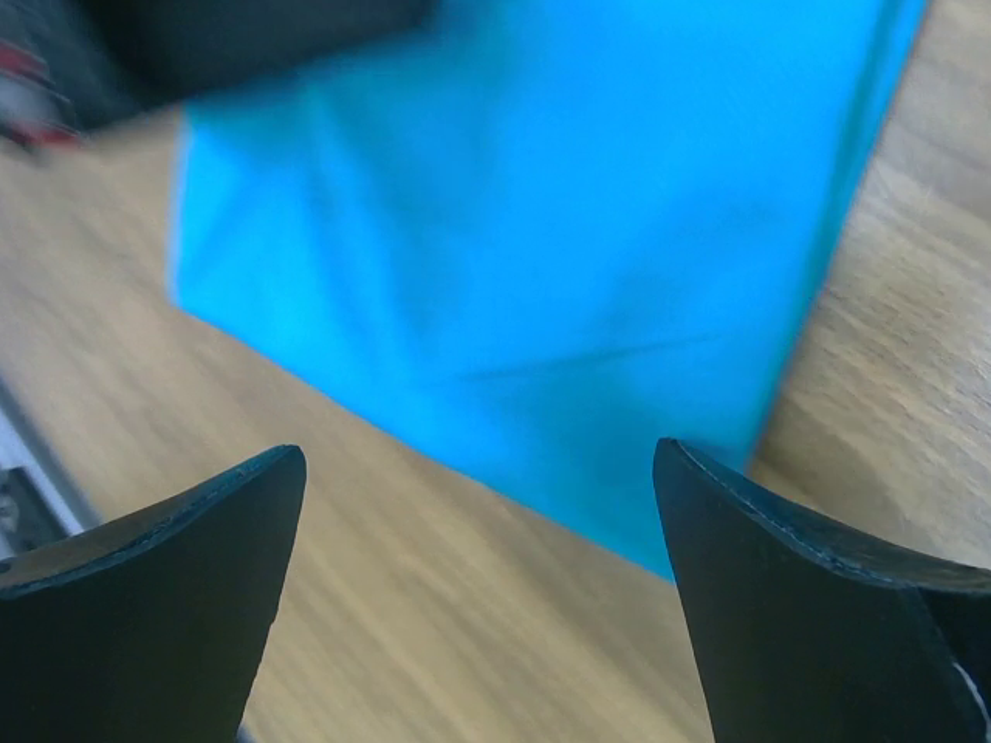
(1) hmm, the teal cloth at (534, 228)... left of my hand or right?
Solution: Measured against the claw, the teal cloth lies right.
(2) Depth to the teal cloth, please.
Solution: Along the camera's viewing axis, the teal cloth is 0.172 m out.
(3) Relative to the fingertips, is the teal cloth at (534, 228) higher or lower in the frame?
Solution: In the frame, the teal cloth at (534, 228) appears higher than the fingertips.
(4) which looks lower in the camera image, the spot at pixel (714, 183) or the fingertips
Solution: In the camera image, the fingertips appear lower than the spot at pixel (714, 183).
